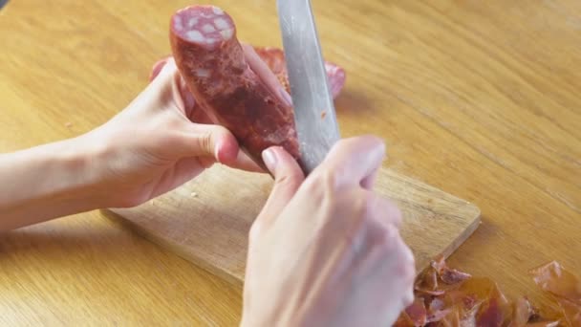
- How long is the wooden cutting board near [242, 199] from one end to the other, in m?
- 0.320 m
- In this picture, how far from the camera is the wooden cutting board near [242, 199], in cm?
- 126.4 cm
